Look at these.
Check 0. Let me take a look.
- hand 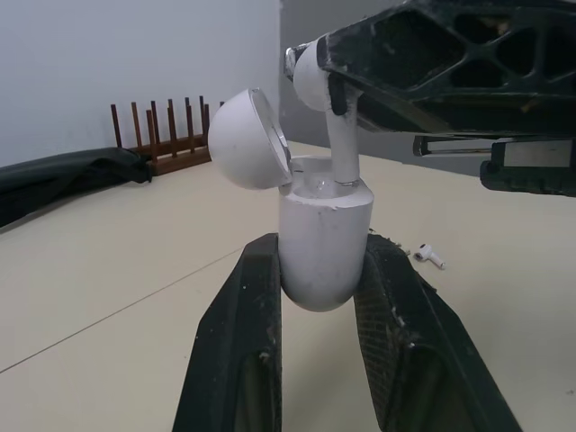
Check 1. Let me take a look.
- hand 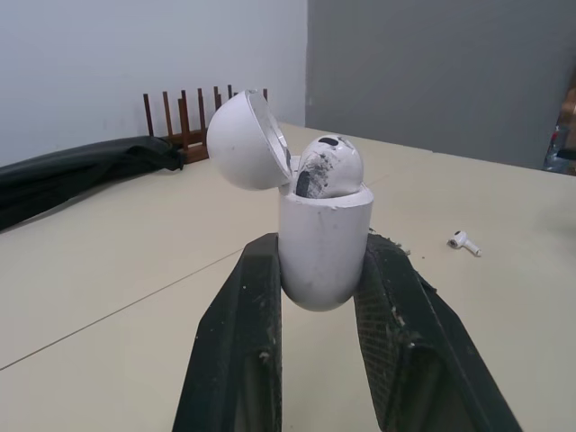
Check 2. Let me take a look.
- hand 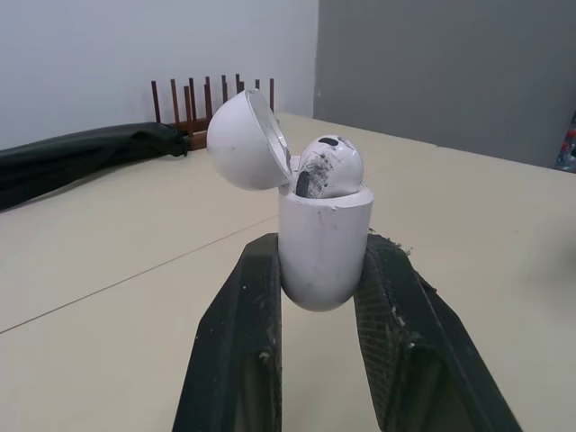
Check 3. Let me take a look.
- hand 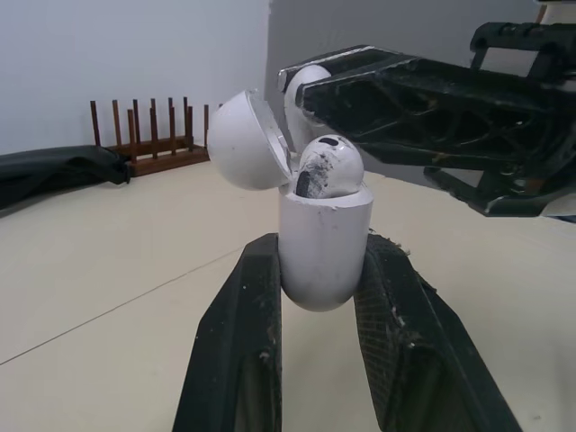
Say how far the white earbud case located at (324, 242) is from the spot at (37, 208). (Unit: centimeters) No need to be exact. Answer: 45
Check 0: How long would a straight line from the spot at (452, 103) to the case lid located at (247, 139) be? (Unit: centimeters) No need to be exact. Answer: 4
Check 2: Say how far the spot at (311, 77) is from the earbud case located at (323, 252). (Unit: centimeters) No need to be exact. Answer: 92
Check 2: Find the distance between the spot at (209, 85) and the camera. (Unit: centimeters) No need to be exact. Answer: 67
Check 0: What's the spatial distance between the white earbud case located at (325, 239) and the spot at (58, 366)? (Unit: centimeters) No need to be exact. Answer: 21
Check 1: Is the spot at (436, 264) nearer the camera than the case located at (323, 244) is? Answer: no
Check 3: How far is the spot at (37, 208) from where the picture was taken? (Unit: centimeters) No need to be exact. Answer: 41
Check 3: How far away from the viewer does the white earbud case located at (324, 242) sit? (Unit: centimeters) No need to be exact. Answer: 7
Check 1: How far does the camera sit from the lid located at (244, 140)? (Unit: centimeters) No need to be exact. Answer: 7
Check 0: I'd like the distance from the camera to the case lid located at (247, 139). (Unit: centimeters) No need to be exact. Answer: 7
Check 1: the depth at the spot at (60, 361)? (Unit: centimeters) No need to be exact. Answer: 21
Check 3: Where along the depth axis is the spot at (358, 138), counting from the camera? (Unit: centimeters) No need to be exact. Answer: 9
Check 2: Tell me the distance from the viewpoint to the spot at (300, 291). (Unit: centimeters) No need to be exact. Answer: 8
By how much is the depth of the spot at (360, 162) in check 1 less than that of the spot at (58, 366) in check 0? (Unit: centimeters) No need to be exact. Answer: 13
